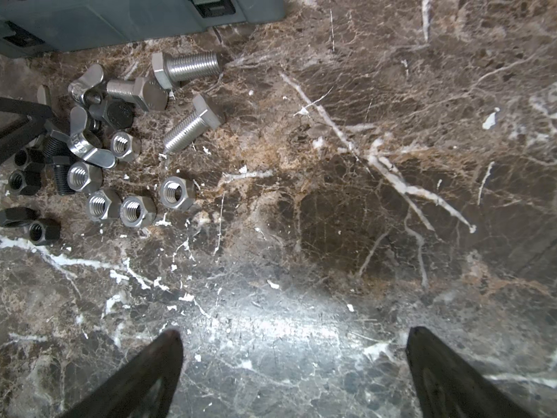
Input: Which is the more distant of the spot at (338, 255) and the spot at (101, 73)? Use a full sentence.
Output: Checking the spot at (338, 255) against the spot at (101, 73), the farther from the camera turns out to be the spot at (101, 73).
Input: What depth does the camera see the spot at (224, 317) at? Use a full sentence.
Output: The distance between the lens and the spot at (224, 317) is 18.7 centimetres.
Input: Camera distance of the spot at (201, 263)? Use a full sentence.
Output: The spot at (201, 263) has a depth from the camera of 19.5 centimetres.
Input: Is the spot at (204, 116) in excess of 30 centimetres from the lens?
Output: No
